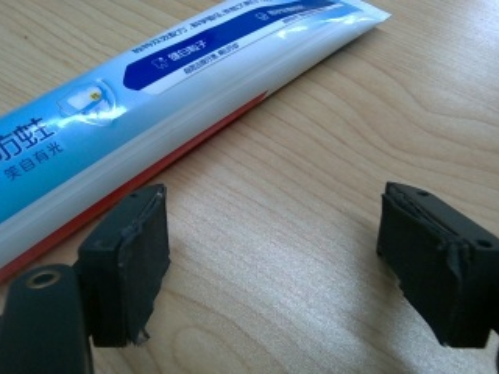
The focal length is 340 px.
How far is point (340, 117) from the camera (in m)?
0.135
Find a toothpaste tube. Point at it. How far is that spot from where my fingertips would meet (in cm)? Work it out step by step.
Where the fingertips would meet: at (271, 206), depth ≈ 11.2 cm
Toothpaste tube: at (25, 178), depth ≈ 8.6 cm
Forward = object depth - fingertip depth = 8.6 - 11.2 = -2.6 cm
Right of the fingertips ≈ -6.4 cm
Down from the fingertips ≈ -0.9 cm
Straight-line distance = sqrt(forward^2 + right^2 + down^2) = sqrt((-2.6)^2 + (-6.4)^2 + (-0.9)^2) = 7.0 cm
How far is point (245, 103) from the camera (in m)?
0.124
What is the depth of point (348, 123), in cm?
13.3
